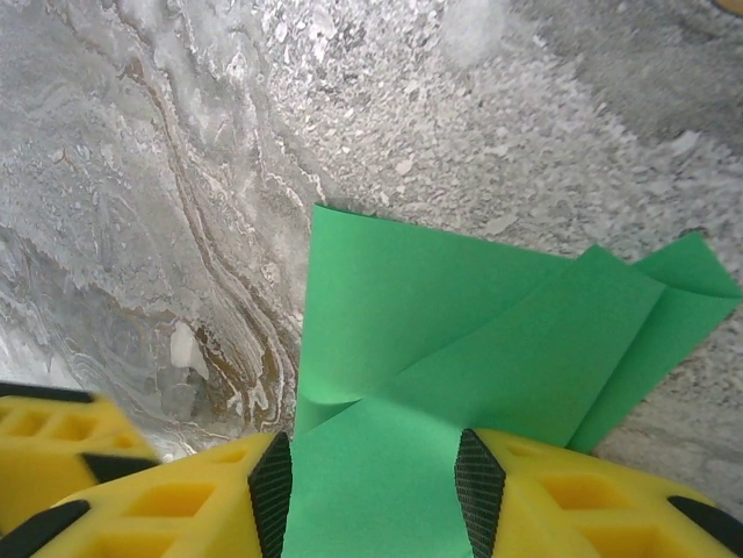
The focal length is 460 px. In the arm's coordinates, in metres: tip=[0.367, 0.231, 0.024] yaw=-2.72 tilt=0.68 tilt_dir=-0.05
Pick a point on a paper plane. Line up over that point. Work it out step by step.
Paper plane: pixel (464, 337)
Going straight down, the gripper lands at: (403, 432)
Error right in the picture: about 0.015 m
Error up in the picture: about 0.024 m
Picture right, in the arm's axes = (cos(yaw), sin(yaw)) = (cos(-2.72), sin(-2.72)) = (-0.912, -0.409)
Picture up, in the arm's axes = (-sin(yaw), cos(yaw)) = (0.409, -0.912)
Move = error right * picture right + error up * picture up = 0.015 * (-0.912, -0.409) + 0.024 * (0.409, -0.912) = (-0.004, -0.028) m
New position = tip + move = (0.367, 0.231) + (-0.004, -0.028) = (0.363, 0.203) m
Distance to move = sqrt((-0.004)^2 + (-0.028)^2) = 0.028 m
Lined up before moving (within 0.02 m)? 0.028 >= 0.02, so no
